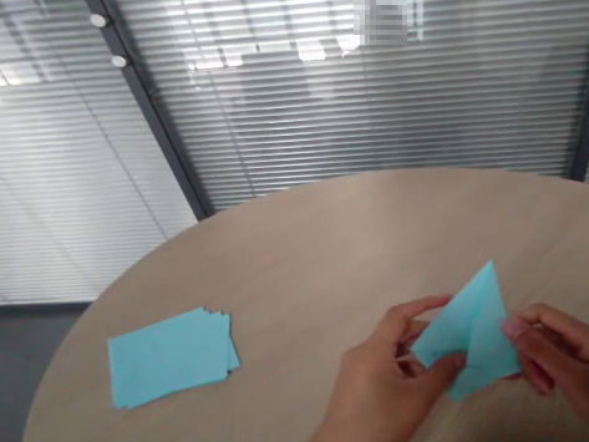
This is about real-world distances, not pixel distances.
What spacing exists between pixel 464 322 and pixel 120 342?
37.7 cm

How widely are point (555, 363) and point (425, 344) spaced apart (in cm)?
8.5

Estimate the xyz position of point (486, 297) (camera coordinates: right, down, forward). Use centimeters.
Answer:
(13.5, 7.2, 26.4)

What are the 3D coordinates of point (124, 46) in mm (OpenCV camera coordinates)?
(-368, -518, 943)

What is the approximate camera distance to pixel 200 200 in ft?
4.10

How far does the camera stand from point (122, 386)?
0.42 m

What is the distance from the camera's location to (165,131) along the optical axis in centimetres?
107.4

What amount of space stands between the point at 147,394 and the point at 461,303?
311 mm

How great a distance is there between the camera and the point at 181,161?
1128mm

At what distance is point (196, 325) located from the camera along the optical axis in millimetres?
483

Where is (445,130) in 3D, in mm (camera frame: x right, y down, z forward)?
(659, -529, 1628)

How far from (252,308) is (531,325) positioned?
1.070ft

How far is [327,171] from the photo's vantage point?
1886 millimetres

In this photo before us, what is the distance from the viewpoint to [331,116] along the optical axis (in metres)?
1.97

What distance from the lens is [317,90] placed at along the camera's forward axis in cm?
213.2

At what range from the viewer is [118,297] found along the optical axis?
0.57 m
